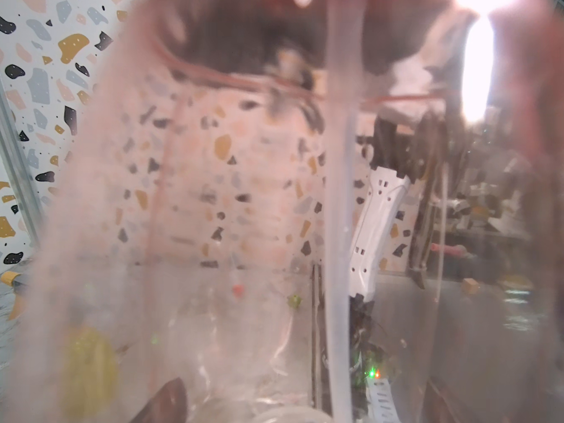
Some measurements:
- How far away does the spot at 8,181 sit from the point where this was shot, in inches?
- 28.7 inches
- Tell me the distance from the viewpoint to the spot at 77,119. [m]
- 0.703 meters
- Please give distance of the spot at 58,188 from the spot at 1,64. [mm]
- 319 millimeters
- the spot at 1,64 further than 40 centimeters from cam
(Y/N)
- Y
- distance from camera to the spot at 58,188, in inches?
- 22.3 inches
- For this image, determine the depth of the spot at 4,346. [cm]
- 50.2 centimeters
